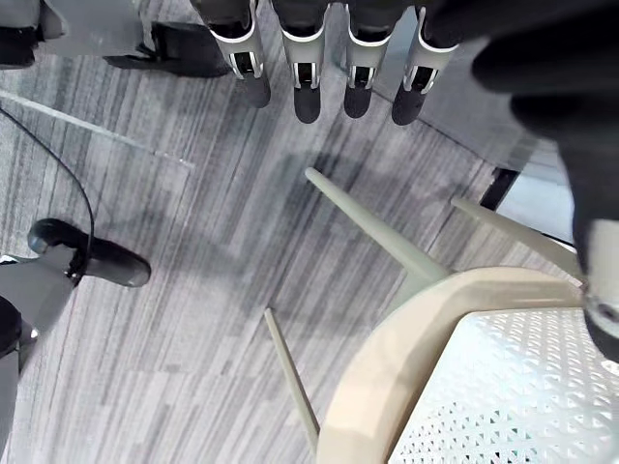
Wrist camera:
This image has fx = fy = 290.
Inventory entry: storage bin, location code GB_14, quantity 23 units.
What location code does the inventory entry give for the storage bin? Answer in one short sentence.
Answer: The location code for the storage bin is GB_14.
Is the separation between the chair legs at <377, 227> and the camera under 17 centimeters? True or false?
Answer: False.
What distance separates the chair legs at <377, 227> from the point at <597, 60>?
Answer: Looks like 32.7 centimeters.
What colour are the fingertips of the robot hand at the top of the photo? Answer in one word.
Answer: Black
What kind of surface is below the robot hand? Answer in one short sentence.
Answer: It is a grey floor with a streaky, wood-like pattern.
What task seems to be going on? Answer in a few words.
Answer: Unclear; perhaps moving near a chair
